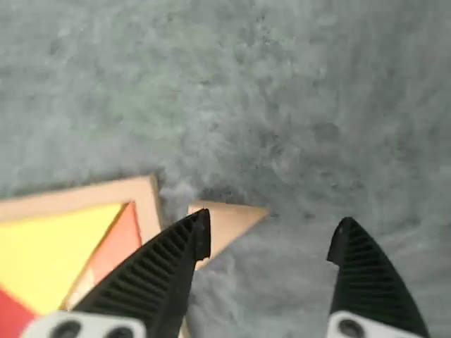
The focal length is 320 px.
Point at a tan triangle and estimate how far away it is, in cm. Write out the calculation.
Pixel: (232, 217)
Opposite edges: (199, 199), (232, 240)
Apparent span = sqrt((232 - 199)^2 + (240 - 199)^2) = 53 px
Real span: about 2.5 cm
Distance from the camera = focal length * real span / apparent span = 320 * 2.5 / 53 = 15.1 cm
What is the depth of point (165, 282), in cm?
8.8
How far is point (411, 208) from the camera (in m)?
0.142
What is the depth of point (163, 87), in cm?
15.2
